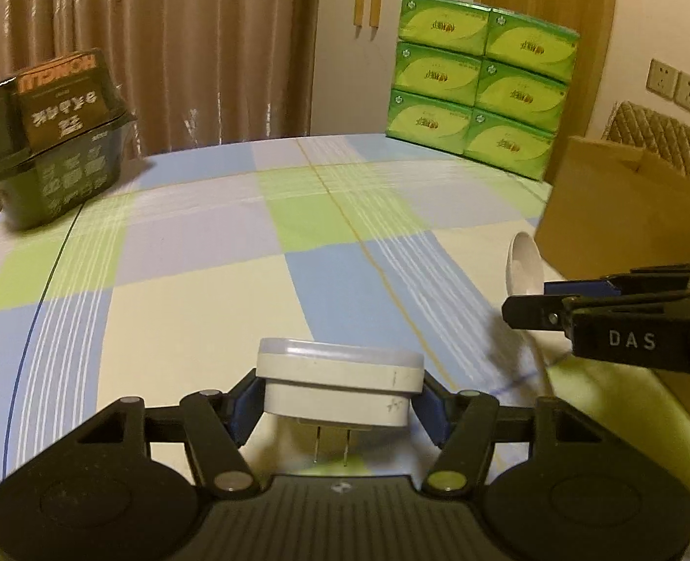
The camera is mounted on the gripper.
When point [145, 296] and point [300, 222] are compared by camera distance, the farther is point [300, 222].
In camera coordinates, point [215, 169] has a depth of 42 centimeters.
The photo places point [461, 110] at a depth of 49 centimeters.
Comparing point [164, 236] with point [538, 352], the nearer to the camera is point [538, 352].
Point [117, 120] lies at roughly 33 centimeters from the camera.
